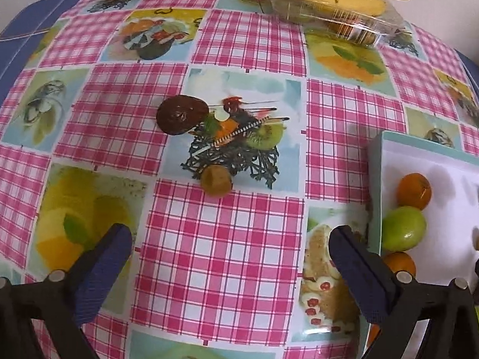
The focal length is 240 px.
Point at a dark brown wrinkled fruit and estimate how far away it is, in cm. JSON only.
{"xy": [180, 113], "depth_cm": 18.7}
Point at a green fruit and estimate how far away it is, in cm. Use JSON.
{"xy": [403, 230], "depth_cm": 13.8}
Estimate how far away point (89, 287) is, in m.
0.06
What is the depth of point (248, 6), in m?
0.30
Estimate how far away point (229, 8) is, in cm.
29.8
